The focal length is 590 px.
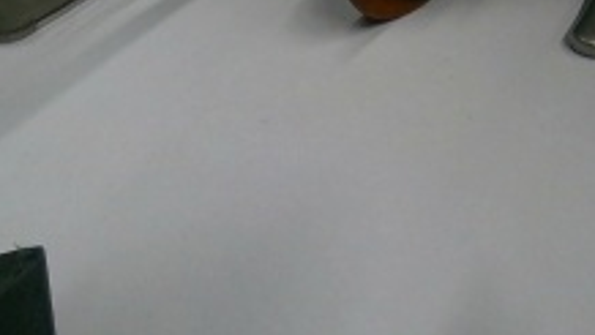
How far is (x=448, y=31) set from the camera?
238 millimetres

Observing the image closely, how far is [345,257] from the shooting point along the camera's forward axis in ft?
0.524

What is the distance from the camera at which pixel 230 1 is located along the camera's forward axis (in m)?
0.239

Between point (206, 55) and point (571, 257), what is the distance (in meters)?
0.136

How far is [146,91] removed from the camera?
19.8 centimetres

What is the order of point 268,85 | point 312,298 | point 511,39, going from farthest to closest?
1. point 511,39
2. point 268,85
3. point 312,298

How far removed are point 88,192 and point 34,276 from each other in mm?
90

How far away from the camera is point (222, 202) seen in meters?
0.169

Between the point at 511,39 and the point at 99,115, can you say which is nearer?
the point at 99,115

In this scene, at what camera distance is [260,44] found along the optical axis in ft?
0.727

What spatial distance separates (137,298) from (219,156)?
5.3cm

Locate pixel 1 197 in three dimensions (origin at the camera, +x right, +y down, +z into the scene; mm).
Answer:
(-82, 8, 163)

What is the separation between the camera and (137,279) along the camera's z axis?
0.149m

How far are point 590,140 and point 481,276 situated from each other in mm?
76

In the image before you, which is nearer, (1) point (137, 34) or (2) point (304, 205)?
(2) point (304, 205)

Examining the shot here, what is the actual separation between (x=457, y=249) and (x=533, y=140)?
0.058 meters

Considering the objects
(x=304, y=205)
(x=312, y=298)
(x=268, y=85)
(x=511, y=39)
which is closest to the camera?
(x=312, y=298)

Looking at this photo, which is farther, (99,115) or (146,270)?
(99,115)

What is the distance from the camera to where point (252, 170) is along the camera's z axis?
179 mm

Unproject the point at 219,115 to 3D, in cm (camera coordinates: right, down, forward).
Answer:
(-2.5, -1.6, 19.3)

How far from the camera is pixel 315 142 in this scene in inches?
7.44

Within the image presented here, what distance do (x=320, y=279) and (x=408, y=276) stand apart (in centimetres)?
2.4

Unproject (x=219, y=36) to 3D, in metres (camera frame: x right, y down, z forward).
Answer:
(-0.029, -0.047, 0.223)
